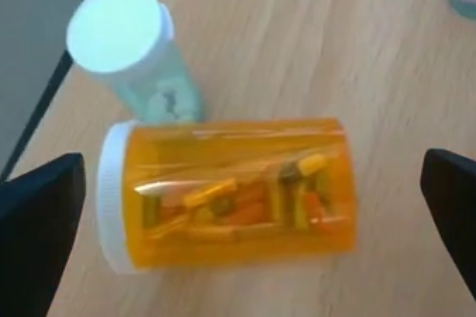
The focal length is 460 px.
**Which way, left or right, should the large orange bottle at column 233, row 192 be dragged across the image to reach the small teal bottle at column 131, row 50?**
Left.

**Taking the small teal bottle at column 131, row 50 as the starting point, is the large orange bottle at column 233, row 192 up or down in the frame?**
Down.

